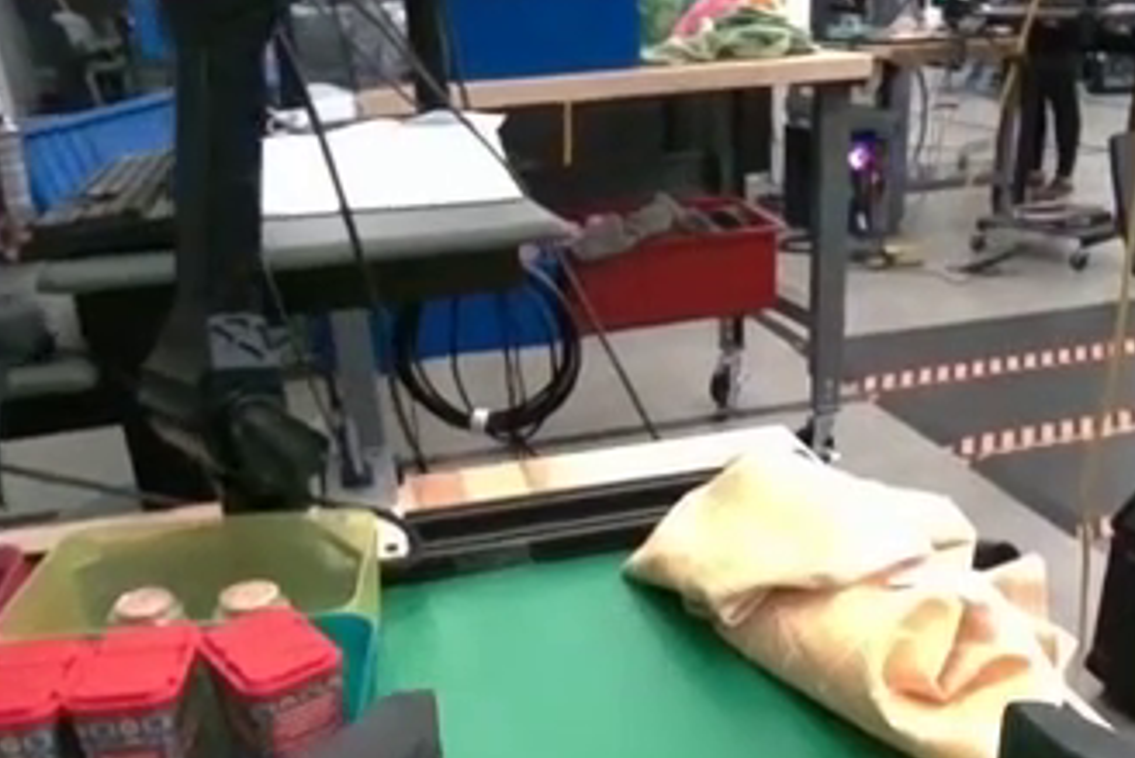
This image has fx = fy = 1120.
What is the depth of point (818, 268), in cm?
272.2
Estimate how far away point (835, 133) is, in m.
2.596
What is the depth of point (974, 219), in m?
5.172
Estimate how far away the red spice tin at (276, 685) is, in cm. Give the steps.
Real size ≈ 5.2 cm
Edges: (228, 704), (341, 661)
Size in pixels = √((341 - 228)² + (704 - 661)²) = 121 px
Distance = focal length × real size / size in pixels = 1120 × 5.2 / 121 = 48.1 cm
